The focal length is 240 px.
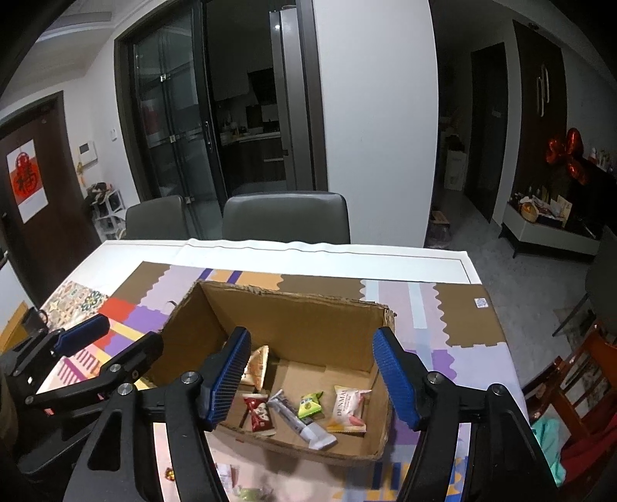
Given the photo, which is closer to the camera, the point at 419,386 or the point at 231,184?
the point at 419,386

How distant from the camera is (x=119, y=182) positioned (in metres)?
1.494

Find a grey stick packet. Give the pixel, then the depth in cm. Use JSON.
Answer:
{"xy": [293, 419], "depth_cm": 24.8}

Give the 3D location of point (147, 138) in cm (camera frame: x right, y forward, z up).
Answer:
(-130.4, 134.5, 101.1)

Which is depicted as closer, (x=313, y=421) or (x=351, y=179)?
(x=313, y=421)

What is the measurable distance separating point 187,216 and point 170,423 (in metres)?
1.885

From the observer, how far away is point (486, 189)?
84.97 inches

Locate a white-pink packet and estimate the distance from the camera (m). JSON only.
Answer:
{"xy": [347, 407], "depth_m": 0.240}

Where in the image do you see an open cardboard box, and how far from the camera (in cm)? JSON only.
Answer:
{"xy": [293, 309], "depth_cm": 25.8}

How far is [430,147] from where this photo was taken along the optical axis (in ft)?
3.321

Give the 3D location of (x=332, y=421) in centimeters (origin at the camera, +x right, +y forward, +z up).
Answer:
(2.4, 24.2, -18.6)

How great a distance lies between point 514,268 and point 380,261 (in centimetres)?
181.2

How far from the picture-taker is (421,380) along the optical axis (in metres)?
0.076

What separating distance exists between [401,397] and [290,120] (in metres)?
1.534

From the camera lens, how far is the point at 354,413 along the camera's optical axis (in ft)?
0.772

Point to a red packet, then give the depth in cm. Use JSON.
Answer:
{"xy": [259, 414], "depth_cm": 25.3}

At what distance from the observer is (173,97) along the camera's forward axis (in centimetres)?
113.7

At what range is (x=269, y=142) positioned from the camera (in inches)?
117.00

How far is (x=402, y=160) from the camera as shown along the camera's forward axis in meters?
1.099

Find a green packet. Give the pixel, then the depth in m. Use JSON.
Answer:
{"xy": [309, 404], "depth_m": 0.255}

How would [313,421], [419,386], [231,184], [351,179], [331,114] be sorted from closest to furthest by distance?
[419,386] < [313,421] < [331,114] < [351,179] < [231,184]

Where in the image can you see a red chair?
[579,371]

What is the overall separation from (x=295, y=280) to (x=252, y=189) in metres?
2.880
